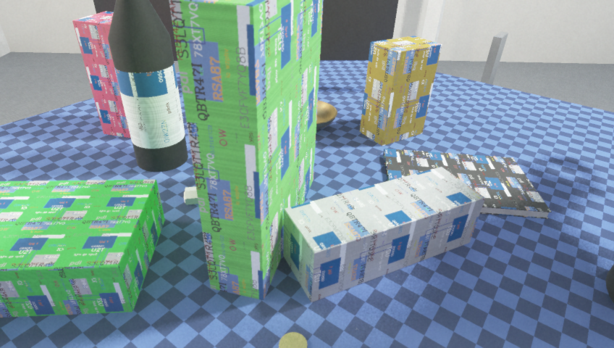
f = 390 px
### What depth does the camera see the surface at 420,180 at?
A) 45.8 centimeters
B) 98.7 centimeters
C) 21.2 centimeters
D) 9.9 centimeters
A) 45.8 centimeters

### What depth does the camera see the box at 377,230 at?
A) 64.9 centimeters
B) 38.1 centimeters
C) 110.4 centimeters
B) 38.1 centimeters

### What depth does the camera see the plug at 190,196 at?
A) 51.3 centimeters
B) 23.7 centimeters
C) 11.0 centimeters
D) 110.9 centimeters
A) 51.3 centimeters

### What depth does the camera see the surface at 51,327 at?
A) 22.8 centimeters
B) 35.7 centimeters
B) 35.7 centimeters

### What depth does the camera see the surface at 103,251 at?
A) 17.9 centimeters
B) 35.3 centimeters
B) 35.3 centimeters

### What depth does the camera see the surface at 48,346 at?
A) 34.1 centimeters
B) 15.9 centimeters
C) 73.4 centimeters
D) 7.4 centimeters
A) 34.1 centimeters

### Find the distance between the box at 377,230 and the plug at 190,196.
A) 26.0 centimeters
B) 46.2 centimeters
A) 26.0 centimeters

